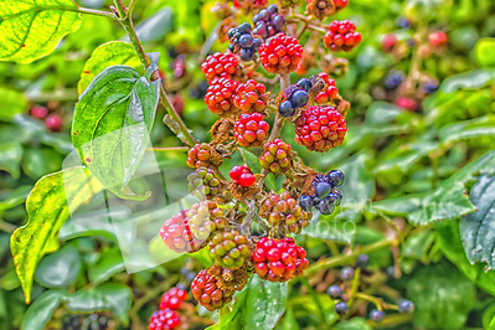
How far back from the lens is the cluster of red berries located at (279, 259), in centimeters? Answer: ~19.0 cm
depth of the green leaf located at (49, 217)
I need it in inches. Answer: ~8.9 in
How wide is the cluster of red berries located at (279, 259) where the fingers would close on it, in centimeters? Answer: ~1.6 cm
